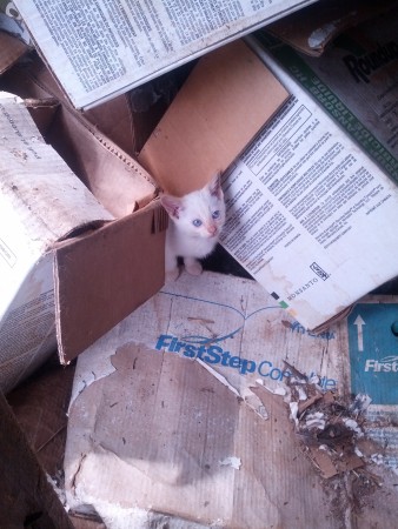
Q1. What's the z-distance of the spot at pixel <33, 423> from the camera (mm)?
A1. Around 1008 millimeters.

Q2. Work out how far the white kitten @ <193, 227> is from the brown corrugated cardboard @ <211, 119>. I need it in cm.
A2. Just about 16.2 centimeters.

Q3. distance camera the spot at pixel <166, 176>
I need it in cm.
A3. About 106.6 centimeters from the camera.

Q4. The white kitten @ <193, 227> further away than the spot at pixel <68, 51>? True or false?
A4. true

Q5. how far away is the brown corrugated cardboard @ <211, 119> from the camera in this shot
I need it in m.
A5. It's 0.994 meters away.

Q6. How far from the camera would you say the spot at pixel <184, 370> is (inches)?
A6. Looks like 40.8 inches.

